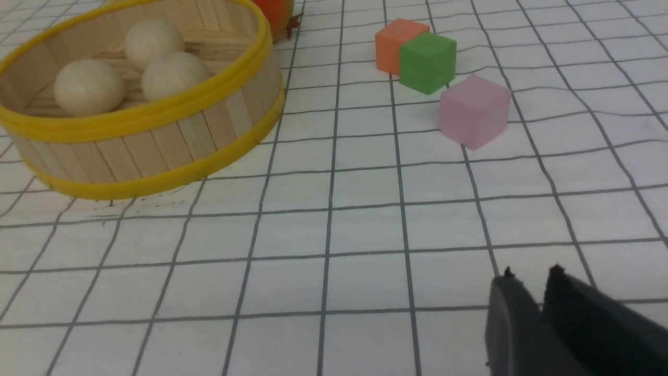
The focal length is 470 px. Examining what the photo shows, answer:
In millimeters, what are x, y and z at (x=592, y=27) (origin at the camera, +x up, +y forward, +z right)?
(161, 454, 237)

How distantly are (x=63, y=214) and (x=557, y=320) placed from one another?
0.352 metres

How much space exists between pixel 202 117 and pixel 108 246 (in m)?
0.107

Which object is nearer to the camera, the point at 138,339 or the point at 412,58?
the point at 138,339

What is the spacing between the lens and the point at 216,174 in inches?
14.23

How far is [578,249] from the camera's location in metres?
0.273

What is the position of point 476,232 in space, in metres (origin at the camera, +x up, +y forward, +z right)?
(-0.022, 0.291, 0.081)

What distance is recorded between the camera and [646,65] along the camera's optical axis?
398mm

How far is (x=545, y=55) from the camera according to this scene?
1.404 ft

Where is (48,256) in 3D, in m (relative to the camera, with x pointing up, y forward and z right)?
(-0.040, 0.321, -0.199)

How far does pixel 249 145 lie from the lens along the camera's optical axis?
1.236 ft

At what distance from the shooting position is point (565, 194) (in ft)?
0.999

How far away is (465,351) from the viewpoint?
0.777ft

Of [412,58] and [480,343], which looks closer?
[480,343]

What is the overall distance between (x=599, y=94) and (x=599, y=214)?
135 mm

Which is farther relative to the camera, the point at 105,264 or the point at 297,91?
the point at 297,91

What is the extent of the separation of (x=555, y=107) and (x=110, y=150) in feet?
1.077

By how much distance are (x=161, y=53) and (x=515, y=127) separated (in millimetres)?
298

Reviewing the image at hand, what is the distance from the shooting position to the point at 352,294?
269mm

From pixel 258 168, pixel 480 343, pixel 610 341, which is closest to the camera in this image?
pixel 610 341

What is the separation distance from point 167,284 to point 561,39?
1.316ft

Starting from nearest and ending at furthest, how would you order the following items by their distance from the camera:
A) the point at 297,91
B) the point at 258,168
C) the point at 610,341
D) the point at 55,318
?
1. the point at 610,341
2. the point at 55,318
3. the point at 258,168
4. the point at 297,91

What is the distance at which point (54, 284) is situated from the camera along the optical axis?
0.302 metres
